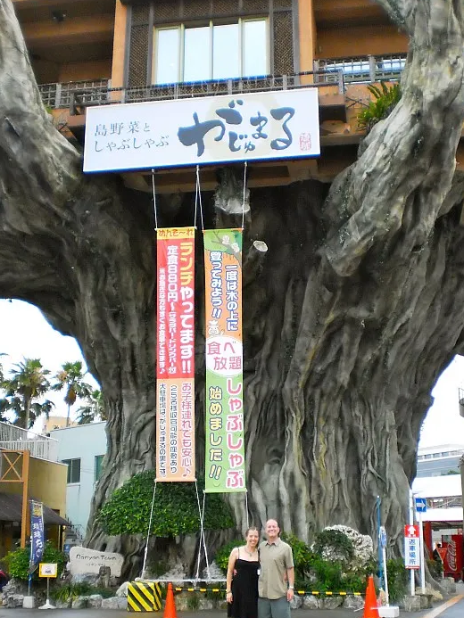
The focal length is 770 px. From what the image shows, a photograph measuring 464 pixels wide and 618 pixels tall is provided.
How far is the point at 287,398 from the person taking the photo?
18243 millimetres

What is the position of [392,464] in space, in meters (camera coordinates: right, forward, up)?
(4.06, 19.40, -3.93)

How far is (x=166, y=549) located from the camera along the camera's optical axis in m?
17.0

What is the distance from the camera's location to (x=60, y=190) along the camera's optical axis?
16.5 metres

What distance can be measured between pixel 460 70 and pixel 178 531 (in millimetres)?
10439

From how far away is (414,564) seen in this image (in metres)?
13.8

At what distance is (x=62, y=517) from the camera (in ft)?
100

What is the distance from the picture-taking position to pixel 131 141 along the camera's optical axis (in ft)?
54.2

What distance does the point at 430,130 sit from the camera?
568 inches

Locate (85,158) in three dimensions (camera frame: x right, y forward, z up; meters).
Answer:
(-3.15, 16.57, 3.24)

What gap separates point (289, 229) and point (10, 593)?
1054 centimetres

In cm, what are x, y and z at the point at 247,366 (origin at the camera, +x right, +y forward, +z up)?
(40, 1946, -147)

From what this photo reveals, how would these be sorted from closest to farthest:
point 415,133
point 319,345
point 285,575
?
point 285,575 → point 415,133 → point 319,345

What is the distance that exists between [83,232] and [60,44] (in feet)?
22.0

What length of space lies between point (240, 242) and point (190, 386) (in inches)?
130

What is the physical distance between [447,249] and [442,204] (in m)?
3.16

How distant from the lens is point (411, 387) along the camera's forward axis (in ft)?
74.6

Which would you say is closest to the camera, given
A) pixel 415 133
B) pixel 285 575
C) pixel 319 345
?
pixel 285 575

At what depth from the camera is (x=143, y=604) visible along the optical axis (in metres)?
14.3

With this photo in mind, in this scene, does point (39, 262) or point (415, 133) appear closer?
point (415, 133)

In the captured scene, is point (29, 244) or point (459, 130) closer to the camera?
point (459, 130)

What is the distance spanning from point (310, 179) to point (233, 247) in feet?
10.2
